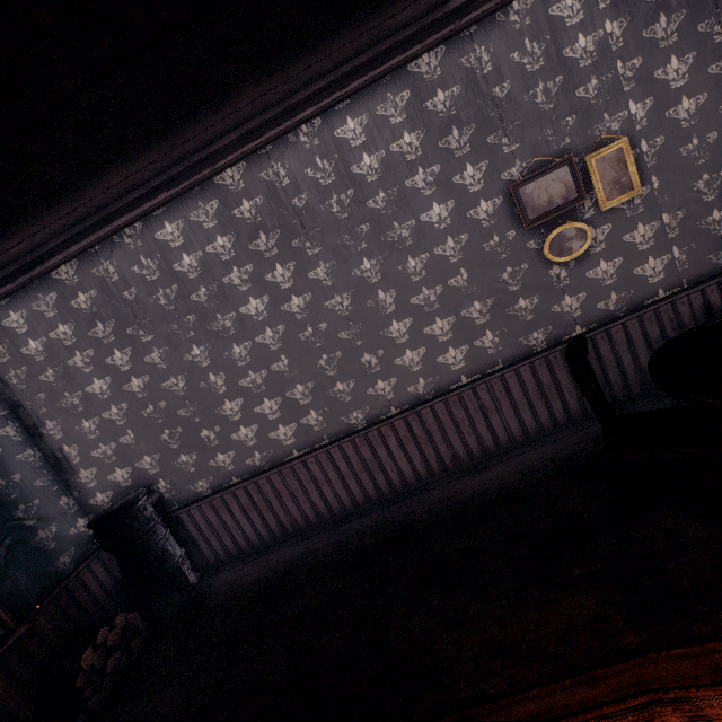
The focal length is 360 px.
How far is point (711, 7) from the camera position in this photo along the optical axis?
2934 mm

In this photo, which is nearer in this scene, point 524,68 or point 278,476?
point 524,68

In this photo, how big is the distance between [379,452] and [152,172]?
3.47m

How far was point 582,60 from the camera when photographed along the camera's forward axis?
3.06m

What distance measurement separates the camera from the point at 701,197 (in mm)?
3248

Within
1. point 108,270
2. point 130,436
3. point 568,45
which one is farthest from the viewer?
point 130,436

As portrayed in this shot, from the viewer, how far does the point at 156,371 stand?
389 centimetres

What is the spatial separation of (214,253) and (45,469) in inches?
127

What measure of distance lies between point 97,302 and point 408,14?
12.7 ft

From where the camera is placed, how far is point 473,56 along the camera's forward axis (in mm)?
3096

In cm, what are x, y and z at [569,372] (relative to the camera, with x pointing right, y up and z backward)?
(209, -12, -362)

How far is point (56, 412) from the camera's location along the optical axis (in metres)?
4.06

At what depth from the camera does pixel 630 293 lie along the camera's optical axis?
11.4 ft

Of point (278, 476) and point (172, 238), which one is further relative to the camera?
point (278, 476)

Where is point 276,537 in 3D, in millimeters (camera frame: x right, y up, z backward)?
(-986, -2071, -4234)

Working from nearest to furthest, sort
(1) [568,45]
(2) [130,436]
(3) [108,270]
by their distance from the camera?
(1) [568,45] < (3) [108,270] < (2) [130,436]

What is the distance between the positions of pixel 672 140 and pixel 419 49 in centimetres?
235

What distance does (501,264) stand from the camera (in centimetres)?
346

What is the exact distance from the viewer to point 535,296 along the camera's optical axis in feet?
11.5

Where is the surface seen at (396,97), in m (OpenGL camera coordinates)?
(0.31, 2.33, -3.19)

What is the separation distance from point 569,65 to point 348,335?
119 inches

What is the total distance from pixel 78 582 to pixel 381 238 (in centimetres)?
488

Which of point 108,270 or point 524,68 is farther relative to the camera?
point 108,270
